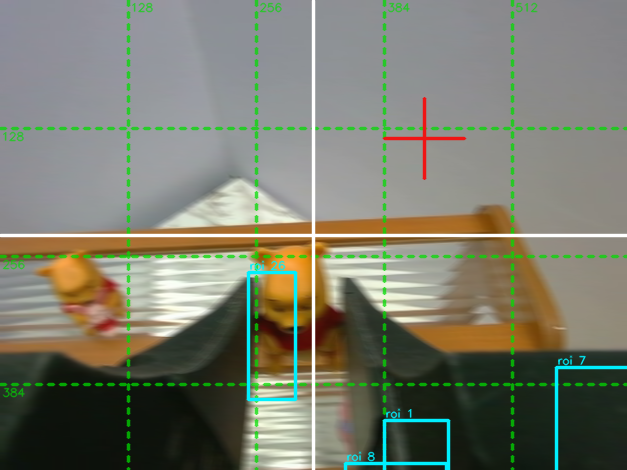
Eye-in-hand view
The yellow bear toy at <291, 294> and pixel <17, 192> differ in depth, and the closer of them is the yellow bear toy at <291, 294>.
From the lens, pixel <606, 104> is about 278 mm away.
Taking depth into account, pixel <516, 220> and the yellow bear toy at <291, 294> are 342 mm apart.
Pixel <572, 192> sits 330 mm from the camera.
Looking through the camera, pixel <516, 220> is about 386 mm away.
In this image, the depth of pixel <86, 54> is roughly 505 mm.
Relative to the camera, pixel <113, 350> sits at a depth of 206 mm.
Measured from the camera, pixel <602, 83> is 273 mm away.
